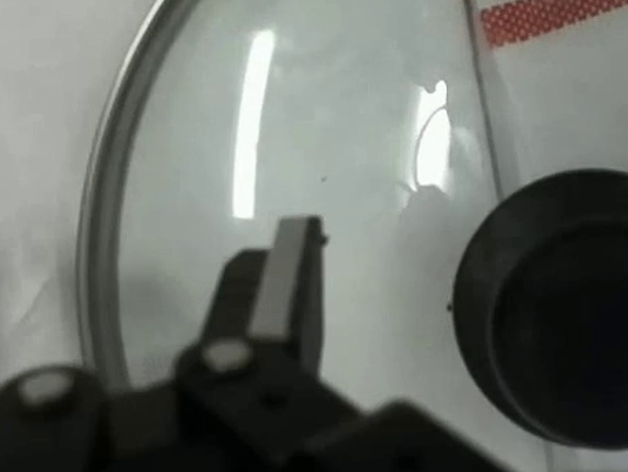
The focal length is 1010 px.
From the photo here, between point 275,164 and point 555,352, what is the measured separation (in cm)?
8.8

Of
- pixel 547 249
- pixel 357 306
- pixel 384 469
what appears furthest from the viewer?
pixel 357 306

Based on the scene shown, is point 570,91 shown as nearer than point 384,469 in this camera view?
No

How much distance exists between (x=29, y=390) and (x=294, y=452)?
0.031m

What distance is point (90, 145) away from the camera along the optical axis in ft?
0.858

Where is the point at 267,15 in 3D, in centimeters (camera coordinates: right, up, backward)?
(-1.2, 5.5, -24.8)

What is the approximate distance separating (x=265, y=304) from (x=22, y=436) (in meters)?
0.036

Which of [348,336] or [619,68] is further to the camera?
[348,336]

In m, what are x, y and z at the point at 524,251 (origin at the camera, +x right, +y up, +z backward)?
(0.042, -0.003, -0.201)

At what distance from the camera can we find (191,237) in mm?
259

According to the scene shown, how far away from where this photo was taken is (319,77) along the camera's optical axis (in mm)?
248

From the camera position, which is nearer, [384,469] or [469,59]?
[384,469]

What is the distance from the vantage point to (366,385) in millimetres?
256

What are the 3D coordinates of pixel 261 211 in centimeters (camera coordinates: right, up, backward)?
(-1.3, 0.6, -25.5)

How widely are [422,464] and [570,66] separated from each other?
0.538 ft

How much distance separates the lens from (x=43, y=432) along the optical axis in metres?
0.108

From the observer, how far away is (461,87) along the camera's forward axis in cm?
24.2

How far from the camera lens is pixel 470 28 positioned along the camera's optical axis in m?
0.240

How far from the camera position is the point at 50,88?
261 millimetres

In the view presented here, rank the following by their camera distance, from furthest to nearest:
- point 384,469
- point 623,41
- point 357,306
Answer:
1. point 357,306
2. point 623,41
3. point 384,469

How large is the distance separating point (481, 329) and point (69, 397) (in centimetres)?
11.3

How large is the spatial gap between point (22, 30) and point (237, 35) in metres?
0.055

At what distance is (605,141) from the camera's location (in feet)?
0.780
